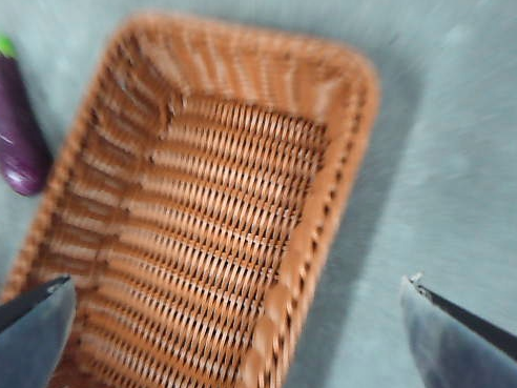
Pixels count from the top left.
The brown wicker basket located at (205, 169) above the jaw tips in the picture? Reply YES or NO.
YES

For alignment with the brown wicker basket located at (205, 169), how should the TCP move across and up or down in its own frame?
left: 1.1 in; down: 1.1 in

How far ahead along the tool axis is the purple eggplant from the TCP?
about 9.1 in

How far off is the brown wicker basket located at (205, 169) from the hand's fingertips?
about 8.0 in

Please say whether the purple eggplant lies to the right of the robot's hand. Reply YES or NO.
NO

